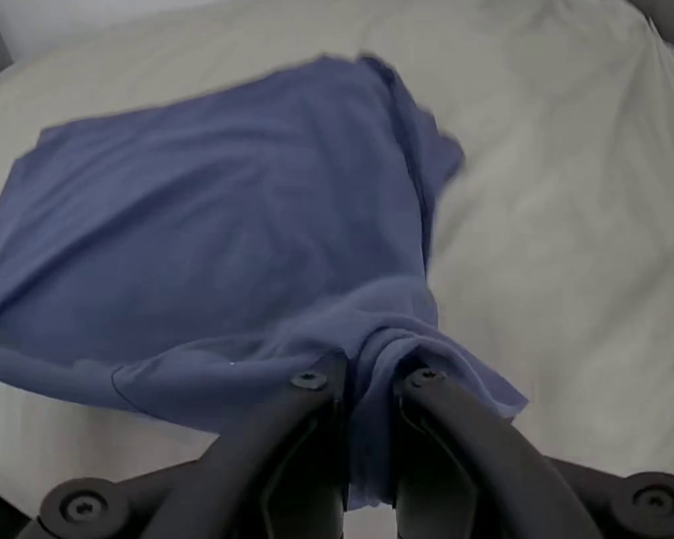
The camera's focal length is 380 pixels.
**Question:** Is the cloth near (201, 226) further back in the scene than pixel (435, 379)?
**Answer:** Yes.

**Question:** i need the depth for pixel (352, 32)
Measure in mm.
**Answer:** 531

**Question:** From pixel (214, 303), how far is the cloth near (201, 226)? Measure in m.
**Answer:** 0.082

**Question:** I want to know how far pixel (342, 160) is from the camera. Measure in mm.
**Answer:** 333

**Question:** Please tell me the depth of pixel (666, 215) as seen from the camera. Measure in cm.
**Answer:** 24.6

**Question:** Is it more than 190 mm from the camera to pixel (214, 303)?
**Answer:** Yes.

